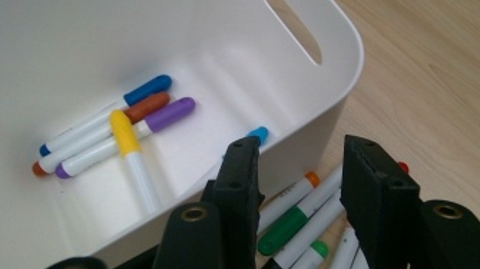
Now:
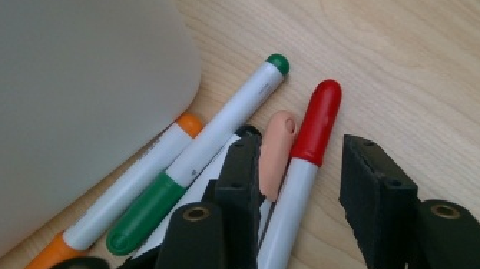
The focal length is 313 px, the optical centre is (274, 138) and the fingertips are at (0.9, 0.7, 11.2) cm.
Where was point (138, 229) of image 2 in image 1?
[277, 240]
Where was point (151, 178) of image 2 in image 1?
[287, 208]
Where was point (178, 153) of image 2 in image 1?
[304, 195]
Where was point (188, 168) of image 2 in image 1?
[311, 206]
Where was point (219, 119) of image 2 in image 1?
[332, 178]
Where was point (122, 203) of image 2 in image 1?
[267, 223]
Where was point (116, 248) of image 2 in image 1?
[264, 251]
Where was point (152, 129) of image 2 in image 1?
[293, 179]
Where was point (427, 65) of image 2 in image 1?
[461, 159]
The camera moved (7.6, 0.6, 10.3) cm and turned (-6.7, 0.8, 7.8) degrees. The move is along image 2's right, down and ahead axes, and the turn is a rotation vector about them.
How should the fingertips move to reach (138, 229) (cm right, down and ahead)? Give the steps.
Same point in image 1: (277, 240)
Lens distortion: small
With the camera's turn undone = (277, 240) rotated by (6.7, -0.8, -7.8) degrees = (284, 200)
Parallax in x = 284 - 138 = 146 px
Pixels from centre = 284 - 274 = 10 px
Depth = (focal length * move right - pixels from centre * move ahead) / parallax = (313 * 7.6 - 10 * 10.3) / 146 = (2378.8 - 103) / 146 = 2275.8 / 146 = 15.6 cm
Right of the camera = (x - centre x) * depth / focal length = (138 - 274) * 15.6 / 313 = -6.8 cm
Down from the camera = (y - centre y) * depth / focal length = (229 - 138) * 15.6 / 313 = 4.5 cm
Offset = (right, down, depth) - fingertips = (-6.8, 4.5, 15.6) - (0.9, 0.7, 11.2) = (-7.7, 3.8, 4.4) cm
Between the fingers? no
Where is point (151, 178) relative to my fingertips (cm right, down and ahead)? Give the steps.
Same point in image 1: (287, 208)
Lens distortion: small
With the camera's turn undone = (287, 208) rotated by (6.7, -0.8, -7.8) degrees = (289, 168)
Parallax in x = 289 - 151 = 138 px
Pixels from centre = 289 - 274 = 15 px
Depth = (focal length * move right - pixels from centre * move ahead) / parallax = (313 * 7.6 - 15 * 10.3) / 138 = (2378.8 - 154.5) / 138 = 2224.3 / 138 = 16.1 cm
Right of the camera = (x - centre x) * depth / focal length = (151 - 274) * 16.1 / 313 = -6.3 cm
Down from the camera = (y - centre y) * depth / focal length = (178 - 138) * 16.1 / 313 = 2.1 cm
Offset = (right, down, depth) - fingertips = (-6.3, 2.1, 16.1) - (0.9, 0.7, 11.2) = (-7.2, 1.4, 4.9) cm
Between the fingers? no
